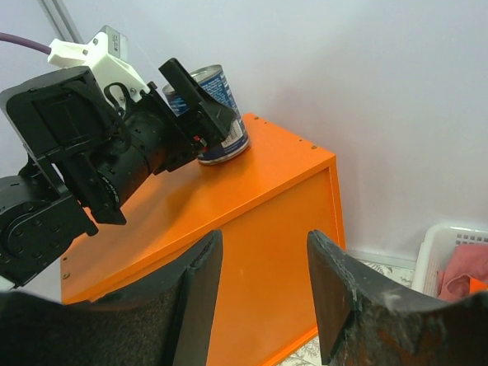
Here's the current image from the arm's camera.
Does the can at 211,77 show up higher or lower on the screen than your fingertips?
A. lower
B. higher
B.
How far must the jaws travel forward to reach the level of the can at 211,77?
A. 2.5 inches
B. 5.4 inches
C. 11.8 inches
C.
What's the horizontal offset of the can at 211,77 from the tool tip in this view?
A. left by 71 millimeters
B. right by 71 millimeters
A.
